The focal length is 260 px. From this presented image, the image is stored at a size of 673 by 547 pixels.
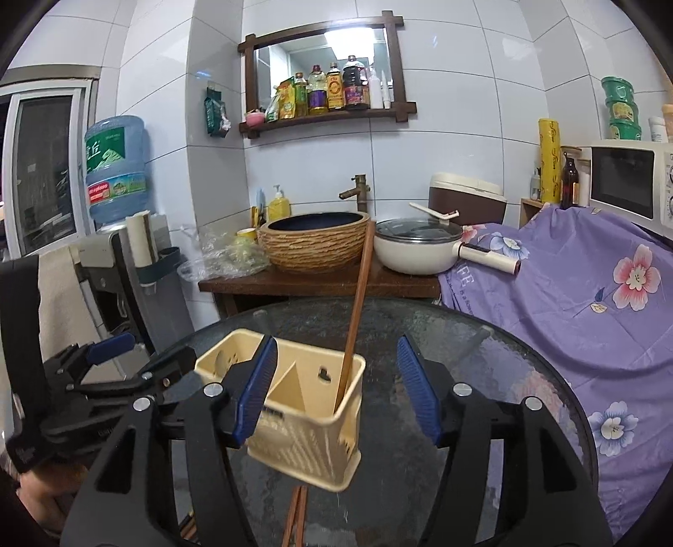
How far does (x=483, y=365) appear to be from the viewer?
368mm

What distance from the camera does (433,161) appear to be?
97.1 centimetres

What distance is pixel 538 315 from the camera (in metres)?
0.478

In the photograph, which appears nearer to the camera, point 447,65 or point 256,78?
point 447,65

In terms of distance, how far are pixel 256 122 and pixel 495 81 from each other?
3.592ft

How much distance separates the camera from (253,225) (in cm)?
113.9

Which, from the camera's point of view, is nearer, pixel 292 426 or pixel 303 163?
pixel 292 426

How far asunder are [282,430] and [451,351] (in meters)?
0.351

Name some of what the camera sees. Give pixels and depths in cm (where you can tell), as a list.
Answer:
- holder (308, 445): 17.3 cm
- purple flowered cloth (589, 294)

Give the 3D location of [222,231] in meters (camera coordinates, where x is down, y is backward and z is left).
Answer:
(-0.159, -0.941, 0.447)

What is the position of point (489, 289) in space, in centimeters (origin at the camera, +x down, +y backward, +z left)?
(4.7, -61.0, -41.2)

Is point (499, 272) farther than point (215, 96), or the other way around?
point (215, 96)

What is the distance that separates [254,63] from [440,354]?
1357 mm

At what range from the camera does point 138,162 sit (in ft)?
2.219

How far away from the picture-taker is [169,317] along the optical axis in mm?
863

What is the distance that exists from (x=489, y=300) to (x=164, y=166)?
3.835 ft

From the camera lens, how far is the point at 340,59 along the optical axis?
865mm

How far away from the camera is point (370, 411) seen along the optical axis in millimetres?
321
